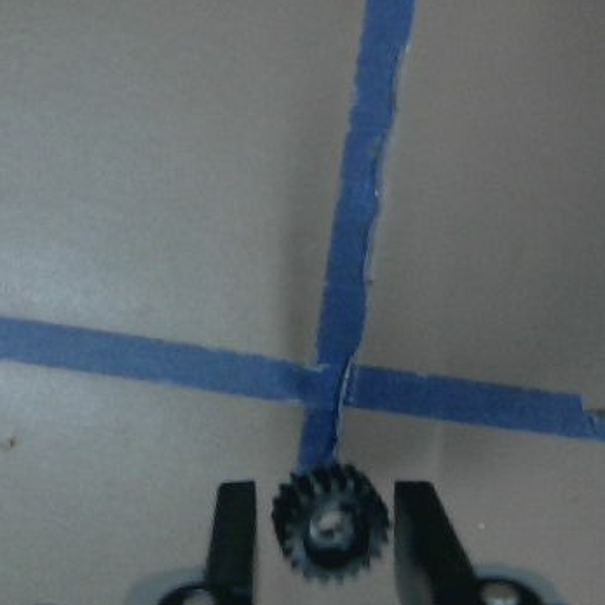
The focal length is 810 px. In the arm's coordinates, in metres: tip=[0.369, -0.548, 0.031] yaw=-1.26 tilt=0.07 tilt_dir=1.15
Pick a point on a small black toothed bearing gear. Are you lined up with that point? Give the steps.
Small black toothed bearing gear: pixel (332, 525)
Going straight down, the gripper lands at: (324, 530)
Gap right in the image: about 0.001 m
Gap up in the image: about 0.001 m
Image right, in the arm's axes = (cos(yaw), sin(yaw)) = (cos(-1.26), sin(-1.26)) = (0.306, -0.952)
Image up, in the arm's axes = (-sin(yaw), cos(yaw)) = (0.952, 0.306)
Move = gap right * image right + gap up * image up = 0.001 * (0.306, -0.952) + 0.001 * (0.952, 0.306) = (0.001, -0.001) m
New position = tip + move = (0.369, -0.548) + (0.001, -0.001) = (0.370, -0.549) m
Length of the move = sqrt(0.001^2 + (-0.001)^2) = 0.001 m
Lined up (within 0.02 m)? 0.001 < 0.02, so yes
